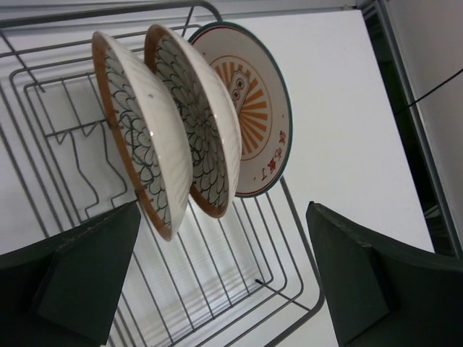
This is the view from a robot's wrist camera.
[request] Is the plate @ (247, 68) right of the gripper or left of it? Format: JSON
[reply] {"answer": "right"}
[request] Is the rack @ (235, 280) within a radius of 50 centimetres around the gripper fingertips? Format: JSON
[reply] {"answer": true}
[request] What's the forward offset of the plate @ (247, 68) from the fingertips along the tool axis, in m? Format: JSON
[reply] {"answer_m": 0.200}
